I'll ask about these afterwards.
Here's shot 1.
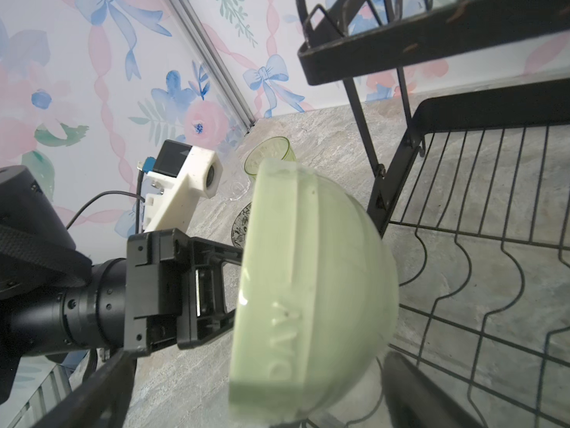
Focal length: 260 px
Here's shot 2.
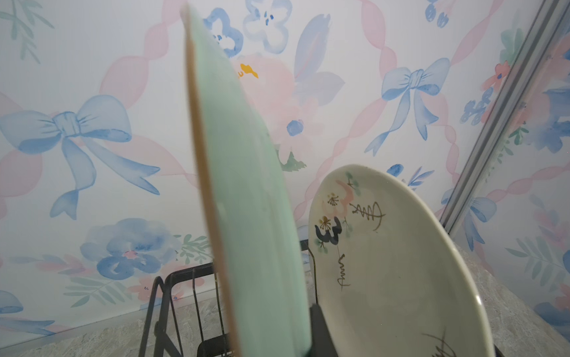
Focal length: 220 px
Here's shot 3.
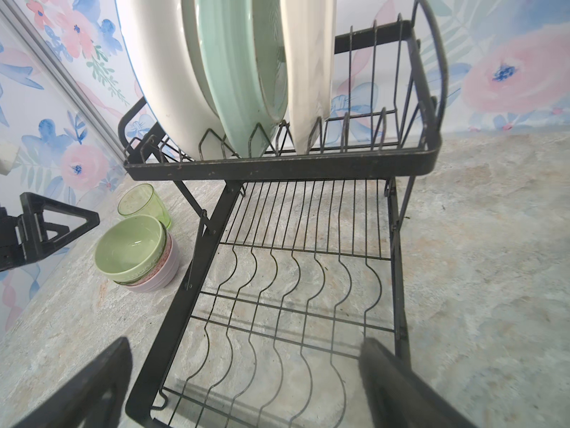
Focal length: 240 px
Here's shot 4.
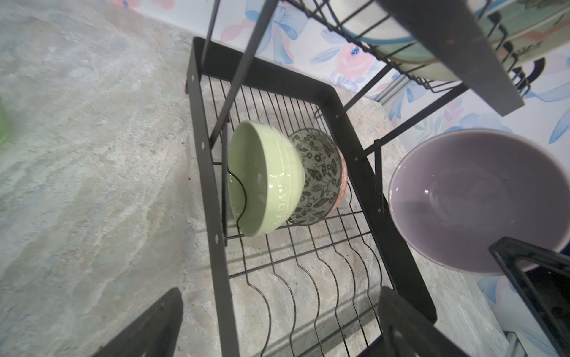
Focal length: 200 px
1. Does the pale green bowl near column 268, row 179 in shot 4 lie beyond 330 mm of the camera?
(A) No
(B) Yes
(A)
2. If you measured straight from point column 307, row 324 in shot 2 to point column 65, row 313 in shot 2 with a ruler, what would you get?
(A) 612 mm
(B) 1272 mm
(A)
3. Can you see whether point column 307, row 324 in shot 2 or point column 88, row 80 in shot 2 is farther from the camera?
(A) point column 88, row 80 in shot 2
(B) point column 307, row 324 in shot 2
(A)
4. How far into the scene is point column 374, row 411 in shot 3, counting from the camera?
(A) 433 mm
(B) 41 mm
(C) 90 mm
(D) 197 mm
(C)
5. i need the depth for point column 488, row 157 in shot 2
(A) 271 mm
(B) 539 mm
(B)
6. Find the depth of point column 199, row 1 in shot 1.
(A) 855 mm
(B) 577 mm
(B)
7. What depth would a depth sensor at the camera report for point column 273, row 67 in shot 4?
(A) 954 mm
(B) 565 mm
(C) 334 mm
(C)
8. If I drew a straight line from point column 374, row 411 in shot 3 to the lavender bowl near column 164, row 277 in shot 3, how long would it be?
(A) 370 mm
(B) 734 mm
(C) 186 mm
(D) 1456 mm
(A)
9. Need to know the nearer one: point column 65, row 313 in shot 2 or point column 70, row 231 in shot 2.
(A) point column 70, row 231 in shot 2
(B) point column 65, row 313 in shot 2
(A)
